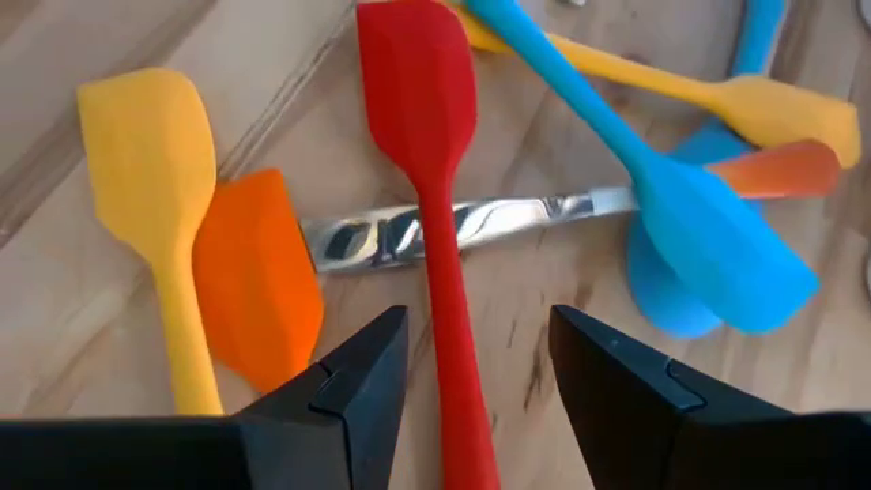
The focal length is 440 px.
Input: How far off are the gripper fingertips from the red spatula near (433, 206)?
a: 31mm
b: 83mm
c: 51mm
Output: c: 51mm
